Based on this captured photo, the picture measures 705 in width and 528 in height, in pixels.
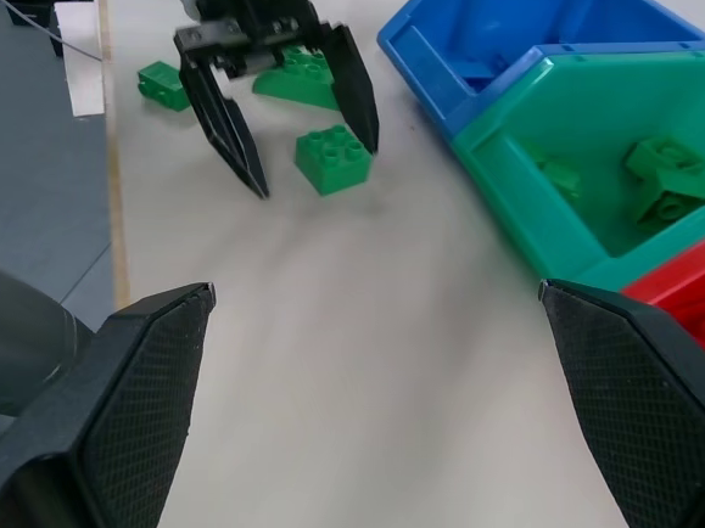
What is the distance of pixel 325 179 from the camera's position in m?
0.263

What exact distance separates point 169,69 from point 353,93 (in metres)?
0.117

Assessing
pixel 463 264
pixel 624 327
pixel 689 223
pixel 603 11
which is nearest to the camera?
pixel 624 327

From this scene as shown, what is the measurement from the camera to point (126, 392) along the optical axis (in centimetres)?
6.3

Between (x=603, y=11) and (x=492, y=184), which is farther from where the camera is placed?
(x=603, y=11)

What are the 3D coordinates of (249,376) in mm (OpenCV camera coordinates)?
(-43, 47, 201)

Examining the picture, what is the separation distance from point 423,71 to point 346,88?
2.20 inches

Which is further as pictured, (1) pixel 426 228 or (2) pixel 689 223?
(1) pixel 426 228

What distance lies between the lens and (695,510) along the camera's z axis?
61mm

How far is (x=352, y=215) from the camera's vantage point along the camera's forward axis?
26.4 centimetres

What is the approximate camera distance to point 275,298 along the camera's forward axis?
0.743ft

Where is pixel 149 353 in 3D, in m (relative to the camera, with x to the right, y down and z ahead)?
(-0.030, 0.013, 0.070)

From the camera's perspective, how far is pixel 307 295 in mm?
230

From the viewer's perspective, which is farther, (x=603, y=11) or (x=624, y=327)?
(x=603, y=11)

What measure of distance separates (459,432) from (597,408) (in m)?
0.121

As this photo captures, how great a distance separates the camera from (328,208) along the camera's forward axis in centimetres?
26.6

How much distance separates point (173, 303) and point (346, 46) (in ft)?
0.733

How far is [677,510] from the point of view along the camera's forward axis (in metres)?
0.063

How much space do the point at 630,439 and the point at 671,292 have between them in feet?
0.479

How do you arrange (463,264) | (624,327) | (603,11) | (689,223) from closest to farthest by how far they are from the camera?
1. (624,327)
2. (689,223)
3. (463,264)
4. (603,11)

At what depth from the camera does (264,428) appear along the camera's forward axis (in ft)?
0.617

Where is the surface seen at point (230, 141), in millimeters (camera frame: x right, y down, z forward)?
(-63, -63, 248)

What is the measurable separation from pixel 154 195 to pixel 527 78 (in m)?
0.205
